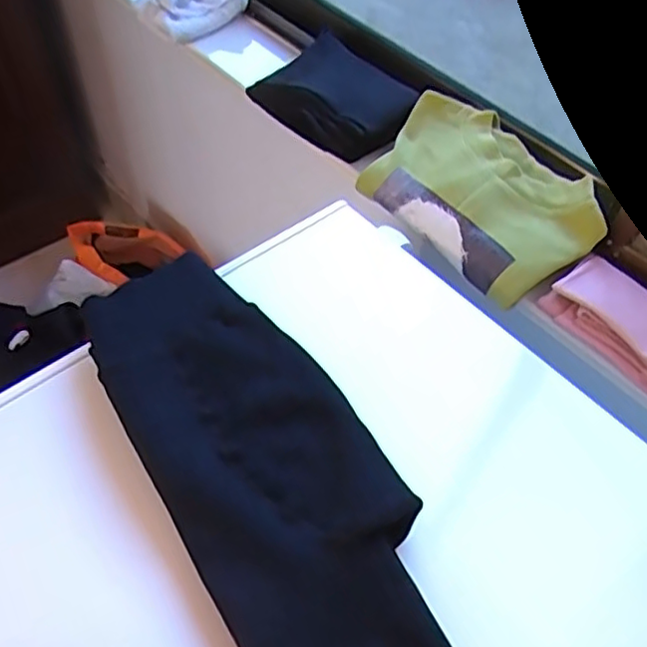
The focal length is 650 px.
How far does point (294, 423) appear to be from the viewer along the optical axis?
578 millimetres

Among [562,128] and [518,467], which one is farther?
[562,128]

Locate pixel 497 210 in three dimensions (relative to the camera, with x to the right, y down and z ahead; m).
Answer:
(0.208, -0.134, 0.773)

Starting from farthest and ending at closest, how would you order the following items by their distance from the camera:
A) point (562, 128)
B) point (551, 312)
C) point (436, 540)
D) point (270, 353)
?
1. point (562, 128)
2. point (436, 540)
3. point (551, 312)
4. point (270, 353)

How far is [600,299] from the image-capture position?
733 mm

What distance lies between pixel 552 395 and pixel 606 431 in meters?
0.12

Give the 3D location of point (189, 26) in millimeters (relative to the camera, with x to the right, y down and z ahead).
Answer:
(-234, -521, 1135)

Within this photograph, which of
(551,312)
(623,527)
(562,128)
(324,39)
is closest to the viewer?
(551,312)

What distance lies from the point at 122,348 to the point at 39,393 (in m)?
0.10

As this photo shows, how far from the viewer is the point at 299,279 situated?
88.8 cm

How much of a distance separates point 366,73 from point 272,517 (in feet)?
2.49

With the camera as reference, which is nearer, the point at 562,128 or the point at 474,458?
the point at 474,458

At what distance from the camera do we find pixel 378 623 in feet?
1.59

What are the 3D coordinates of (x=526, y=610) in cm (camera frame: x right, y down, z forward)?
(40.4, 57.0, 128.7)

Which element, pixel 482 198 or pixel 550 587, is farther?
pixel 550 587

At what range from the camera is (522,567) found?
1.31 meters

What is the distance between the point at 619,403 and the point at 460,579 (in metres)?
0.74

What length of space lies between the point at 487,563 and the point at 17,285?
1.37 m

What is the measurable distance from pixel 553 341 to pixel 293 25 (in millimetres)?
924

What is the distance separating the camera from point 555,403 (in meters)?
1.25

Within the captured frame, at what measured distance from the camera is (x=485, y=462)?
130.4 cm

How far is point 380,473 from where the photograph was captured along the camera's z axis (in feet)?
1.75

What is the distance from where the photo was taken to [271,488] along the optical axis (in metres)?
0.54
